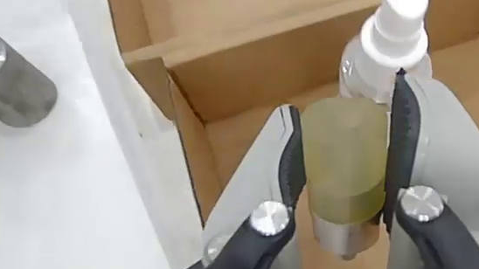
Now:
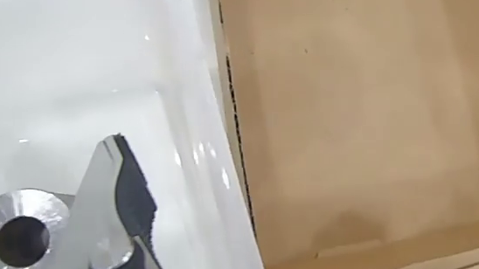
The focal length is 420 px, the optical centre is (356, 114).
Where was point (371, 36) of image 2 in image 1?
out of view
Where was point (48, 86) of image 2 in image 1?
[13, 8]
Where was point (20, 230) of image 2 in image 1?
out of view
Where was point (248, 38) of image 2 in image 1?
out of view
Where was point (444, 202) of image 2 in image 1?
hidden
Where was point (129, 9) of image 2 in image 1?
out of view
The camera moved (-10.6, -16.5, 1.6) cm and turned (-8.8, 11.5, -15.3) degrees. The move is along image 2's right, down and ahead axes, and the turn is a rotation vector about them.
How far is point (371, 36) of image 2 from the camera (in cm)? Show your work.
Same point in image 1: out of view, so can't triangulate
Depth ≈ 27.0 cm
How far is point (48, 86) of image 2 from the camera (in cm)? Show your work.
Same point in image 1: (13, 8)
Lens distortion: too large to triangulate
Depth ≈ 19.8 cm
